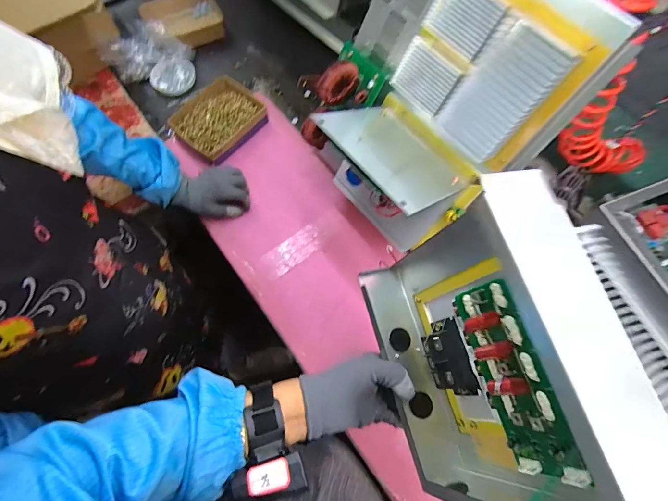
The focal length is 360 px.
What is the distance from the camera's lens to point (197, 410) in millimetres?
322

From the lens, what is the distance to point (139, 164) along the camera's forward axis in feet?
1.933

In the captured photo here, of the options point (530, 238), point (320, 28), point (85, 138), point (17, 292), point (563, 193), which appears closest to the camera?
point (530, 238)

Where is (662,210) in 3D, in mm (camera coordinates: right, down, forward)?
(638, -77, 693)

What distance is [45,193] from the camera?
1.329 feet

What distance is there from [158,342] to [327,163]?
47.8cm

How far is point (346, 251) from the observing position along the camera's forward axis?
26.67 inches

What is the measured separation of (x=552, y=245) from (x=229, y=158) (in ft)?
2.172

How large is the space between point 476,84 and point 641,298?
50.0 cm

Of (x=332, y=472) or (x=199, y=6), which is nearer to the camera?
(x=332, y=472)

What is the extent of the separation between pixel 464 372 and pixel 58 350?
48.8 cm

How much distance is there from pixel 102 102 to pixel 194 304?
0.497 meters

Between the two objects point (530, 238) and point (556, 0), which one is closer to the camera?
point (530, 238)

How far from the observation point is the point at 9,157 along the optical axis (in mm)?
371

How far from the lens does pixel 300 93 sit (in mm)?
823

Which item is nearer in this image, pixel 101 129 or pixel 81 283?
pixel 81 283

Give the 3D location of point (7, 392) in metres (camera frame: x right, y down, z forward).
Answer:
(-0.418, 0.181, 0.457)

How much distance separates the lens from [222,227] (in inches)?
27.25

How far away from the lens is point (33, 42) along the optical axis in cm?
44.9

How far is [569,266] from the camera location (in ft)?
0.778

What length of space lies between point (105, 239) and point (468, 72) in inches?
20.92

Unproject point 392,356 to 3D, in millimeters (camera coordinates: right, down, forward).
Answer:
(68, 122, 411)

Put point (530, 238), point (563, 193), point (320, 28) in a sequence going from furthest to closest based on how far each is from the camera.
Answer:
point (320, 28) > point (563, 193) > point (530, 238)
